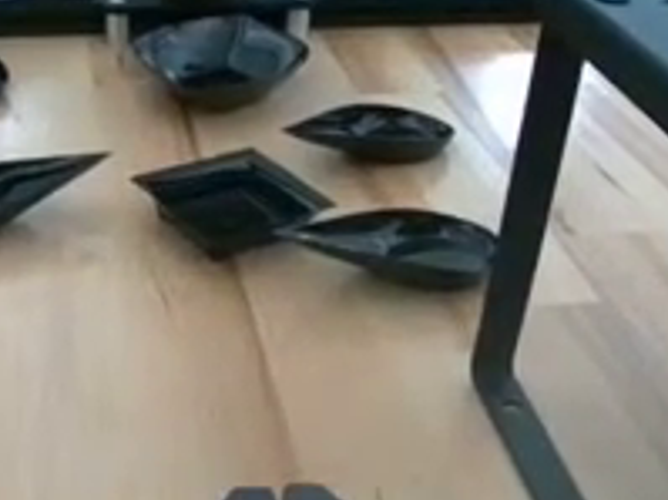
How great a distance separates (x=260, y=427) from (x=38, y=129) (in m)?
0.24

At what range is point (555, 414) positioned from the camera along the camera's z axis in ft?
1.20

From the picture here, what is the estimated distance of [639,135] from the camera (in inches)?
22.43

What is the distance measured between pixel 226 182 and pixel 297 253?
4.9 cm

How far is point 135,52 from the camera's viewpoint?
574 mm

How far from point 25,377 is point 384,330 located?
5.11 inches

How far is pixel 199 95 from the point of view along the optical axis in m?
0.55

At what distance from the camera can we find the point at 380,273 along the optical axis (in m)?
0.42

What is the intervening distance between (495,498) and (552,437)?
0.04 meters

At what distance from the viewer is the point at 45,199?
46.3 cm

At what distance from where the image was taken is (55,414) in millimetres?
341

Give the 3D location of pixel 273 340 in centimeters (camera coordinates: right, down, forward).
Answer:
(-2.3, 3.3, 38.9)

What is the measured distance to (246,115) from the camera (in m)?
0.55

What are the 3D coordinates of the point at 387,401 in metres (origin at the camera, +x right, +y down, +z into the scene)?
(0.017, 0.051, 0.365)

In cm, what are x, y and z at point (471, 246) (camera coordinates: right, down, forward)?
(5.2, 0.0, 44.1)

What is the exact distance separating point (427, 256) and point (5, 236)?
0.17 m

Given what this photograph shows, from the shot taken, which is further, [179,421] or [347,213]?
[347,213]

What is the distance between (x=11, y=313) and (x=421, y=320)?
150 mm

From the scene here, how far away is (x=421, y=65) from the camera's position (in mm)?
631

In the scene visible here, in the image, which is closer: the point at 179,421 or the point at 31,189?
the point at 179,421
